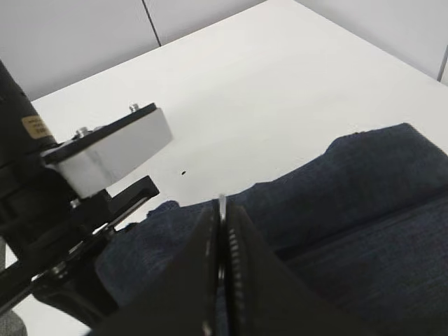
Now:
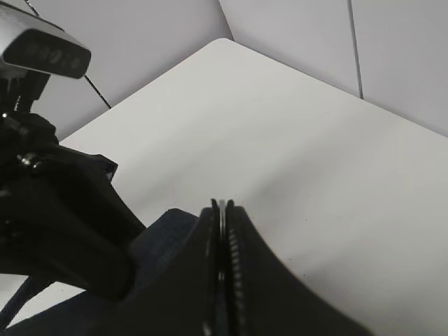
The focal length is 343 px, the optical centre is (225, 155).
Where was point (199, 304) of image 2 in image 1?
on the gripper
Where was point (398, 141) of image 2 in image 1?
out of view
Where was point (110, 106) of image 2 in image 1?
[160, 44]
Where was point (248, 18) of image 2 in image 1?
out of view
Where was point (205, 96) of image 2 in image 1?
[269, 54]
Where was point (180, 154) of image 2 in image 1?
[245, 106]
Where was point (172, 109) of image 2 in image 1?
[233, 61]
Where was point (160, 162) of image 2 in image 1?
[224, 110]
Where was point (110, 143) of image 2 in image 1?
[166, 82]
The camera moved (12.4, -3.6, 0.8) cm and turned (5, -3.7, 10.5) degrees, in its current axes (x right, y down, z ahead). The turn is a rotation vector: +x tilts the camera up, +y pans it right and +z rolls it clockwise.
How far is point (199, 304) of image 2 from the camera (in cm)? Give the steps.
Same point in image 1: it moves with the camera, so can't triangulate
Estimated depth: about 6.5 cm
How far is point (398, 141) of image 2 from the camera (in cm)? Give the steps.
Same point in image 1: out of view, so can't triangulate
Estimated depth: about 38.4 cm
